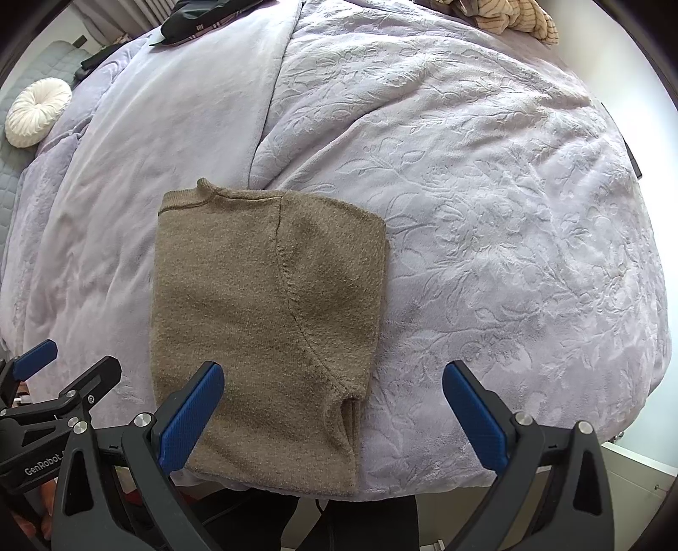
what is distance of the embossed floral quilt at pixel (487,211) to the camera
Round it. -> 24 cm
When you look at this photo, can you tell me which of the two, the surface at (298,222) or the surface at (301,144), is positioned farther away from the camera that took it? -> The surface at (301,144)
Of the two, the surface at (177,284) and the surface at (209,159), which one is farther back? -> The surface at (209,159)
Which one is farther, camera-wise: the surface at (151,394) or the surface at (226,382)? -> The surface at (151,394)
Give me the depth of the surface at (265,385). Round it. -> 20 cm
